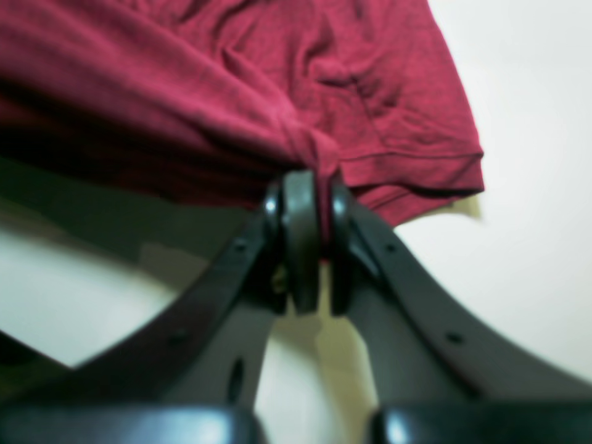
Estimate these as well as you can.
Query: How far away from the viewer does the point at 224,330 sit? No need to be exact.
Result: It's about 6cm away.
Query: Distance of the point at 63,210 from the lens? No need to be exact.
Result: About 22cm.
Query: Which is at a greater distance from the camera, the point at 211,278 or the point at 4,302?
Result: That's the point at 4,302.
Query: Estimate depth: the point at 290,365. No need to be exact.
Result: Estimated at 19cm.
